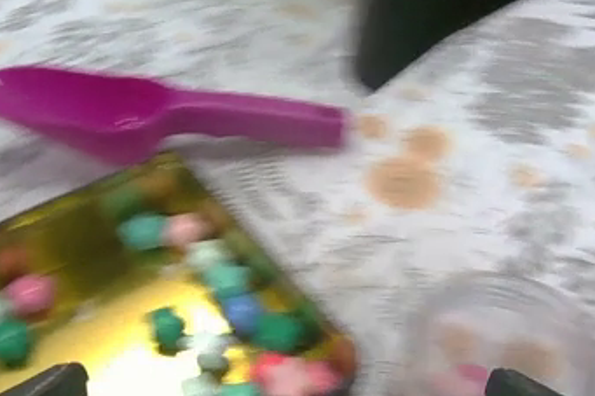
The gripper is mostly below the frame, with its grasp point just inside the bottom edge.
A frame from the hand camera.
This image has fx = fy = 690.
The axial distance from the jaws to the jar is 6 centimetres.
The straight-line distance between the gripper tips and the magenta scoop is 32 centimetres.
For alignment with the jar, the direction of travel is right.
